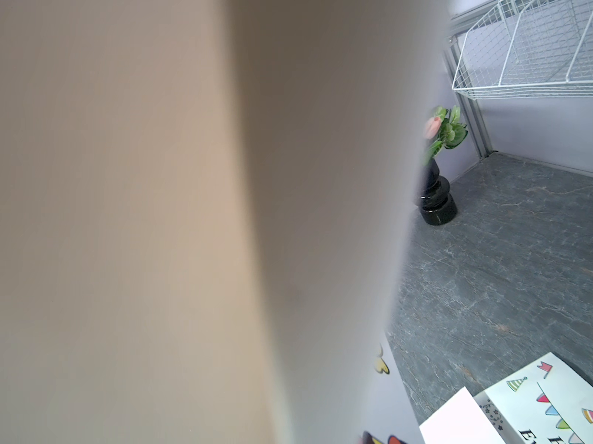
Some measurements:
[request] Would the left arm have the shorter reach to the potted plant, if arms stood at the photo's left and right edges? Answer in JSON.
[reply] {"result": "no"}
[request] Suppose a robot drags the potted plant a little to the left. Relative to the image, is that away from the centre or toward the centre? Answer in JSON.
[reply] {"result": "toward the centre"}
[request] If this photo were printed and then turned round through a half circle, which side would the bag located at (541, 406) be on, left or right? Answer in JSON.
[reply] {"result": "left"}
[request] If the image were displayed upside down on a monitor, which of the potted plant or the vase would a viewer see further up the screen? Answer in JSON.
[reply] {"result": "the vase"}
